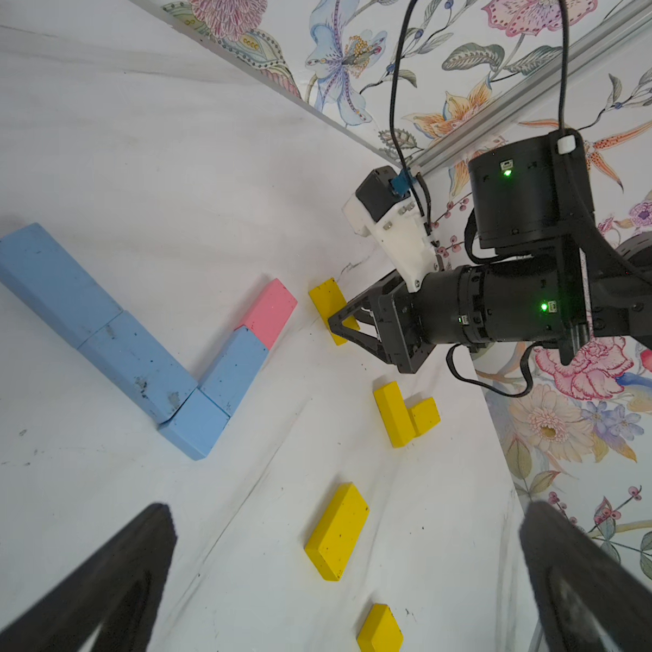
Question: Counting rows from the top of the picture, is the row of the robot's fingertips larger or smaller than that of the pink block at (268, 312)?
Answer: larger

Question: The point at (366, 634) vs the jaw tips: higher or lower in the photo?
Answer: lower

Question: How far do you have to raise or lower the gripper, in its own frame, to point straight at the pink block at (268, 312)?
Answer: 4.4 centimetres down

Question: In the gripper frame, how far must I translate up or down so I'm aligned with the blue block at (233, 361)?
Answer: 5.5 centimetres down

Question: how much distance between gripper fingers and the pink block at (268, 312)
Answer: 22.3 centimetres

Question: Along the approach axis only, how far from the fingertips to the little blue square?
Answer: 11.1 centimetres

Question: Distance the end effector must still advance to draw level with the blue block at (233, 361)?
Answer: 15.6 centimetres

